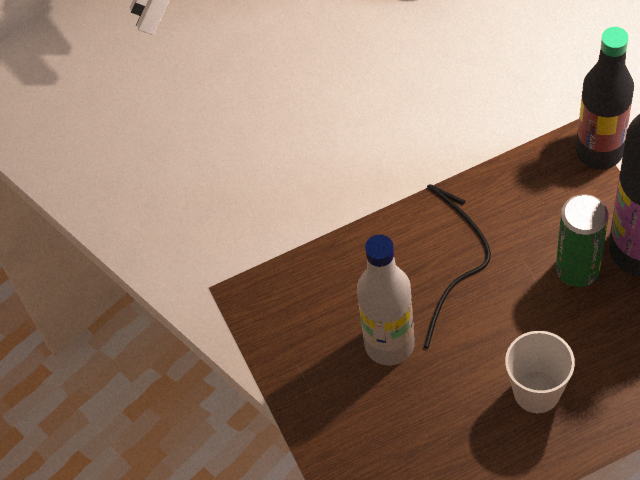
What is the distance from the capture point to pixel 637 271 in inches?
70.12

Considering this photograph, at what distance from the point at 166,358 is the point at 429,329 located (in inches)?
38.56

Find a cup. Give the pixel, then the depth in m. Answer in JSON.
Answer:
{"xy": [539, 369], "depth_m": 1.732}

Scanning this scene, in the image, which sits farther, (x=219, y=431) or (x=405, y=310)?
(x=219, y=431)

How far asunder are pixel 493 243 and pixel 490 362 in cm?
16.1

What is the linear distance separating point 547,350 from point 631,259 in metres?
0.165

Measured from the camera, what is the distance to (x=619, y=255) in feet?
5.839

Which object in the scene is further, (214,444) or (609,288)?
(214,444)

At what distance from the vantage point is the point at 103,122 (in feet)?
6.479

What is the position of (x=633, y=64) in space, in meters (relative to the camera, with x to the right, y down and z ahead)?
(0.410, -0.229, 1.947)

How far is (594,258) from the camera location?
5.686ft

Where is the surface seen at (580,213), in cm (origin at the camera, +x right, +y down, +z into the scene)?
(29.5, -3.0, 168.8)

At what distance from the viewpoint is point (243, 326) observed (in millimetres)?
1804

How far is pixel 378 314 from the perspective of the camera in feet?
5.410

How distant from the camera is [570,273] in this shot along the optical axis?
69.43 inches

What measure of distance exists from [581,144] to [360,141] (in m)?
0.282

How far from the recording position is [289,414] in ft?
5.712

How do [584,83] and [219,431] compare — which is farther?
[219,431]
